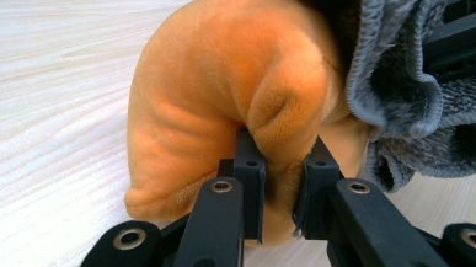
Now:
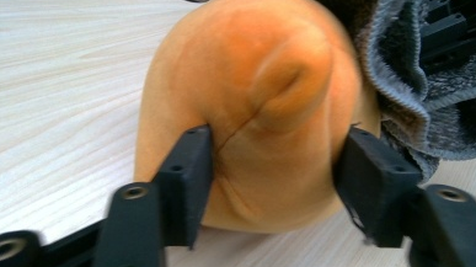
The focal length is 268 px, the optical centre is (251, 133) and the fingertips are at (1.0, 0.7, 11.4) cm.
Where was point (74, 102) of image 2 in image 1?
[55, 102]
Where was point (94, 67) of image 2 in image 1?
[77, 65]
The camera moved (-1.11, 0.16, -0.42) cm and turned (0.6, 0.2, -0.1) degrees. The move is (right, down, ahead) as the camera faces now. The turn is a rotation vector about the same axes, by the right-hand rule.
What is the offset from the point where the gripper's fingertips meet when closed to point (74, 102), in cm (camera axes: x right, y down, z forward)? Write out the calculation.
Same point in image 1: (55, 102)
Lens distortion: small
With the camera's turn undone = (55, 102) rotated by (-0.6, -0.2, 0.1) degrees = (54, 104)
Parallax in x = 54 − 74 = -20 px
Pixels from centre = 54 − 251 = -197 px
Depth = (focal length × move right − pixels from centre × move ahead) / parallax = (268 × (-1.11) − (-197) × (-0.42)) / (-20) = (-297.48 − 82.74) / (-20) = -380.22 / (-20) = 19.0 cm
Right of the camera ≈ -12.7 cm
Down from the camera ≈ -2.2 cm
Offset = (right, down, depth) − fingertips = (-12.7, -2.2, 19.0) − (1.0, 0.7, 11.4) = (-13.7, -2.9, 7.6) cm
If I closed now, would that point be between the fingertips? no
